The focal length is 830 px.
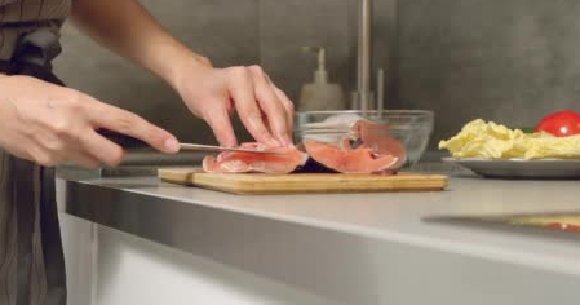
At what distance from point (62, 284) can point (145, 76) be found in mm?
879

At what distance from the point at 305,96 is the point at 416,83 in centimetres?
25

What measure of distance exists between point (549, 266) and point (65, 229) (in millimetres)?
827

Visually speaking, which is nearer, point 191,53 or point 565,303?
point 565,303

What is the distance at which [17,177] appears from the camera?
2.69 ft

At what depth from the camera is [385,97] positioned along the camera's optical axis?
188 centimetres

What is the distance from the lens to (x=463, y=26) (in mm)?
1589

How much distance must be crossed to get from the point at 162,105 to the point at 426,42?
1.86 ft

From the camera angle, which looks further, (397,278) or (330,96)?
(330,96)

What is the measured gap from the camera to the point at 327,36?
6.21 feet

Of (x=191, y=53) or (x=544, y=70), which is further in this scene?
(x=544, y=70)

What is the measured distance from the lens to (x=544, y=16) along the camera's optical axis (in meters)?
1.37

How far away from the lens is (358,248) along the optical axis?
0.40 metres

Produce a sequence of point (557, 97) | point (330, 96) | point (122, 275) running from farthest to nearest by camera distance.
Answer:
point (330, 96), point (557, 97), point (122, 275)

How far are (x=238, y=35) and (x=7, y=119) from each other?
3.86 feet

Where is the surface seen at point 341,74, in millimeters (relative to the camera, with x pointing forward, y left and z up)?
(1932, -121, 182)

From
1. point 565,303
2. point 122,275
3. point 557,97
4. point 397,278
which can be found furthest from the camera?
point 557,97

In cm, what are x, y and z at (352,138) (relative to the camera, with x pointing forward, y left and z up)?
(85, -6, 1)

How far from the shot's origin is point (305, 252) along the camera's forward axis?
442 mm

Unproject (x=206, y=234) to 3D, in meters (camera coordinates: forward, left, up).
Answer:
(0.56, 0.06, -0.06)

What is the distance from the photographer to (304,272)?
44cm

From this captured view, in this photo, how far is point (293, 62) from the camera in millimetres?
1858

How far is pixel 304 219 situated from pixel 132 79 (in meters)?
1.29
